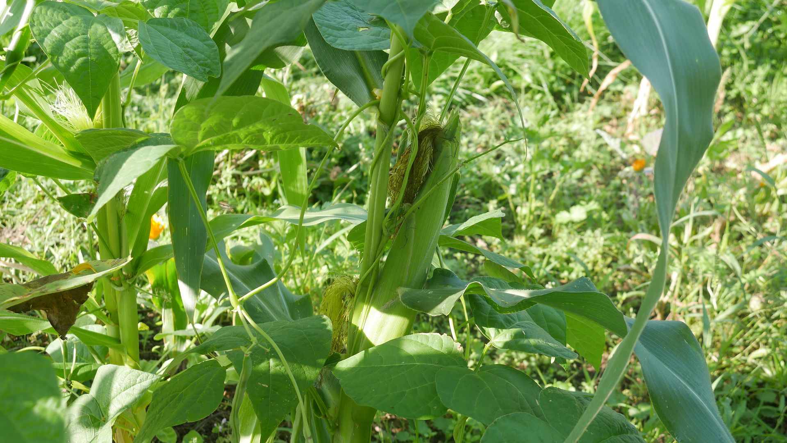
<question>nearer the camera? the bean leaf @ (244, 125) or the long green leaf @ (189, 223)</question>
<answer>The bean leaf</answer>
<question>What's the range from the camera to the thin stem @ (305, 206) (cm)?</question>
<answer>72.2 centimetres</answer>
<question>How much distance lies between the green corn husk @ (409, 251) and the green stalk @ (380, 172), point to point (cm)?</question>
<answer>8.6 centimetres</answer>
